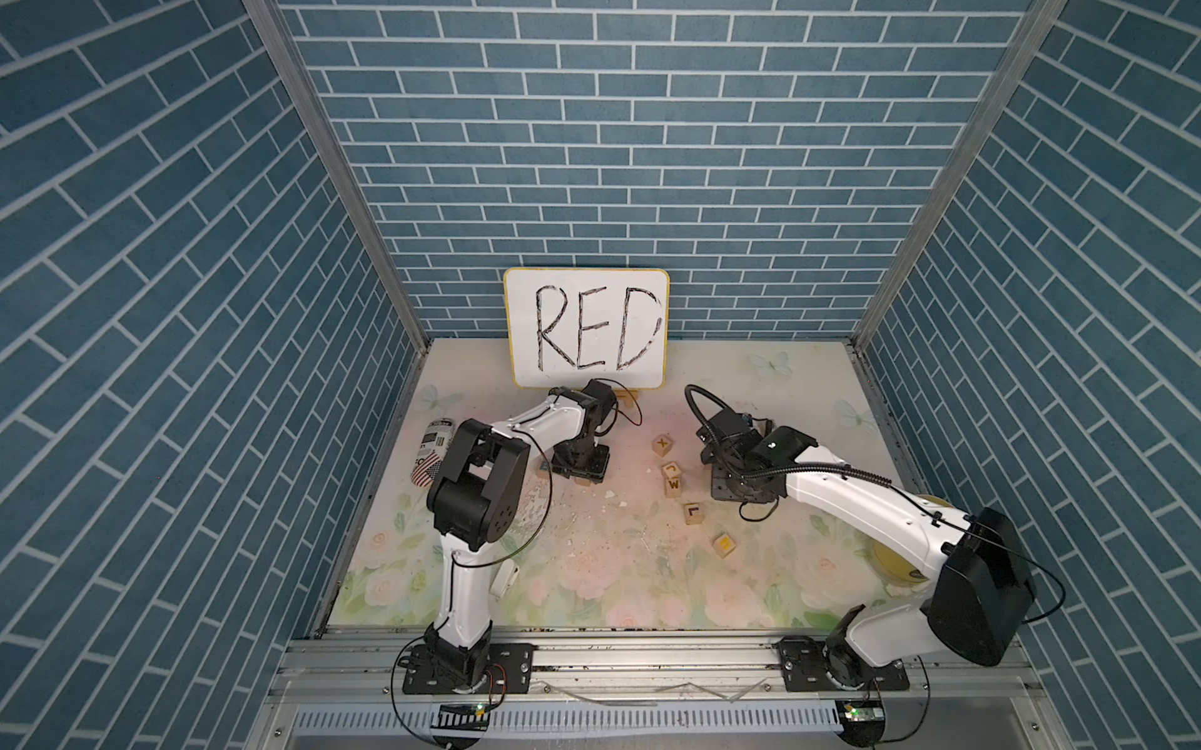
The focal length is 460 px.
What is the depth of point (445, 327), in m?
1.233
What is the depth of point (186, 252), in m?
0.591
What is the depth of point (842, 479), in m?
0.529
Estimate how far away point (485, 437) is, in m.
0.578
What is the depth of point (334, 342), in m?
0.896
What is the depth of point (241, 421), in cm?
67.6
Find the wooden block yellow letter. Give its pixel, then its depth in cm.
(724, 544), 86.0 cm
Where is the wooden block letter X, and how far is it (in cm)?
(661, 445), 99.8 cm
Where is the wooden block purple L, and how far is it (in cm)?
(694, 513), 90.2 cm
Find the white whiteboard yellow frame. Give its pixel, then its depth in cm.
(570, 329), 101.1 cm
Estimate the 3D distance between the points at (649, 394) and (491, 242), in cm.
50.2
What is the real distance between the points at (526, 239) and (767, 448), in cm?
72.4
